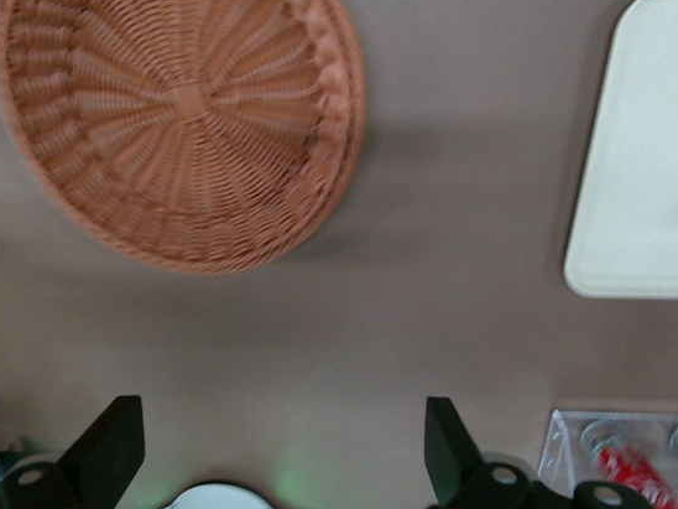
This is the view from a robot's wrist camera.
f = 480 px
### Need to know if pixel (246, 396) is further from the camera than the tray at (650, 155).
Yes.

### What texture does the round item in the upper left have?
It has a woven, wicker-like texture with strands radiating from the centre.

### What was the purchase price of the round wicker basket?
The price of the basket cannot be determined from the photo.

### Next: pixel (669, 408) or pixel (464, 456), which is closer to the camera?
pixel (464, 456)

### Find the distance between pixel (584, 31) and the camera. (Unit: cm) Leave out the unit.
38.4

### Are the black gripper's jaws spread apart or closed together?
Spread apart.

### Please compute the straight-line distance between pixel (584, 31) and the tray at (650, 155). (Unit: cm) Leave out the unit.
12.4

